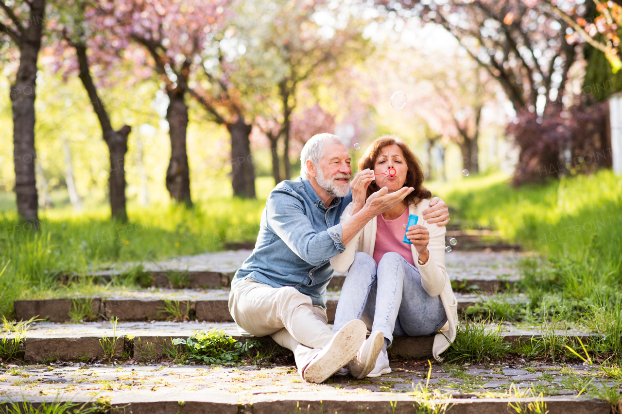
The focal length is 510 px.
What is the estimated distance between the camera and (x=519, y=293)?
13.5 ft

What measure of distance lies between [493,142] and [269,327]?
48388mm

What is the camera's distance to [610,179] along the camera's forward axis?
7270mm

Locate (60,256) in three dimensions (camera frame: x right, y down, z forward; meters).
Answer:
(-2.36, 0.47, 4.76)

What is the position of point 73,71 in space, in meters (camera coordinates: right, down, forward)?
(-4.78, -2.73, 10.19)

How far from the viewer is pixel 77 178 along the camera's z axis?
36.1 metres

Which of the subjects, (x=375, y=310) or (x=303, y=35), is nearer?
(x=375, y=310)

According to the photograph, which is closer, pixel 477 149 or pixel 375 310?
pixel 375 310

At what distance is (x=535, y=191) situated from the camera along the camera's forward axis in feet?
33.6

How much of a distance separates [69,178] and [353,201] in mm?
30504

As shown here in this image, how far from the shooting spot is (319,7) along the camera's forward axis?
1688cm

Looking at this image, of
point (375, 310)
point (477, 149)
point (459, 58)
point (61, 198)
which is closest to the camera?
point (375, 310)

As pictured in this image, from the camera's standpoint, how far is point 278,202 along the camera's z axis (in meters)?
2.84

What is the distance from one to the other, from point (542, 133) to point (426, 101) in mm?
17727

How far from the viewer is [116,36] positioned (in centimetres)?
986

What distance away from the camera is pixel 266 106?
1589 centimetres

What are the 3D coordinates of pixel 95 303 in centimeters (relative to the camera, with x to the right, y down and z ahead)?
(-164, 73, 386)

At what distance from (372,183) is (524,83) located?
53.4ft

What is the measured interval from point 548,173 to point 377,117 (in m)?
29.2

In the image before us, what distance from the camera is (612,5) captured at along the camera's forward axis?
545 cm

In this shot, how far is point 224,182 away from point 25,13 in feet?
74.6

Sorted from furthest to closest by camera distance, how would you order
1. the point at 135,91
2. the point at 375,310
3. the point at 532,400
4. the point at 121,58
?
1. the point at 135,91
2. the point at 121,58
3. the point at 375,310
4. the point at 532,400

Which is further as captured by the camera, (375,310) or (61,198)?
(61,198)
